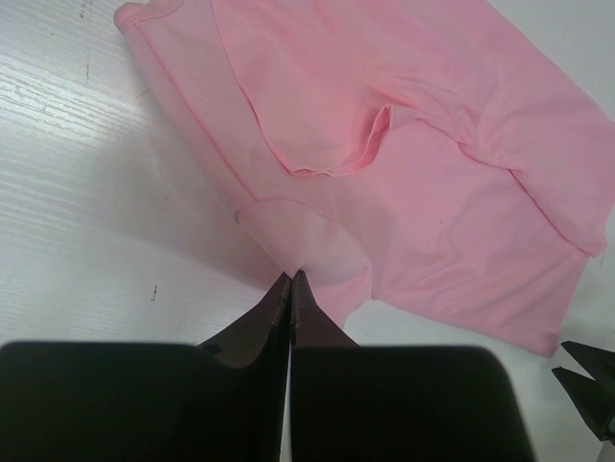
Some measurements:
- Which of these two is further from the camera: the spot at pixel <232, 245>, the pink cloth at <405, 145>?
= pink cloth at <405, 145>
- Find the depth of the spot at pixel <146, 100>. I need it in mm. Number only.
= 239
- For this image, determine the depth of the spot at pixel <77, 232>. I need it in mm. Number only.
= 237
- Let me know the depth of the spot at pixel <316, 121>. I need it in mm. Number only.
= 291
